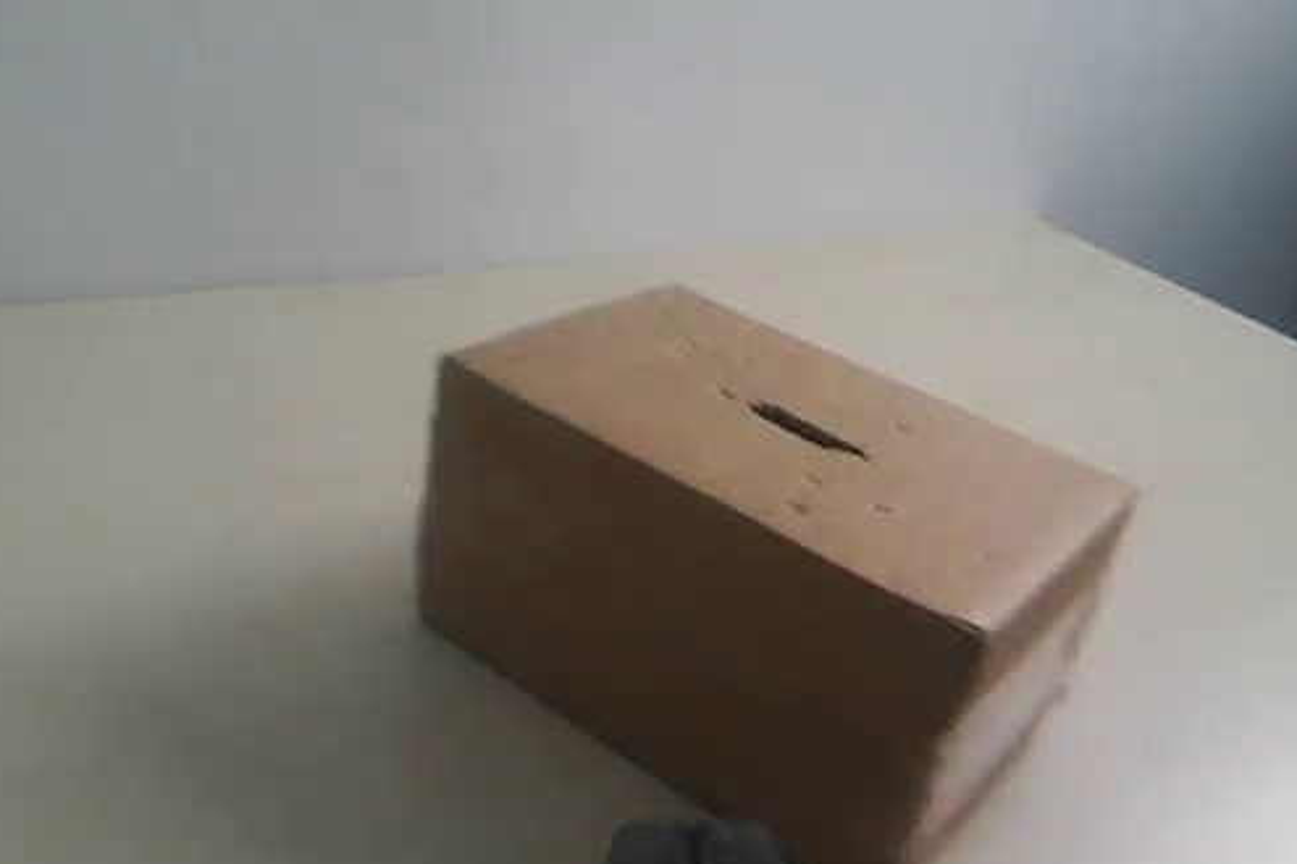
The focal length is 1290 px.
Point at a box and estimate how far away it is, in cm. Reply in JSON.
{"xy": [786, 576], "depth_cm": 35.9}
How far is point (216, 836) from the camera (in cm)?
36.9
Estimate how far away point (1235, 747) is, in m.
0.499
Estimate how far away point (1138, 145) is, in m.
1.123
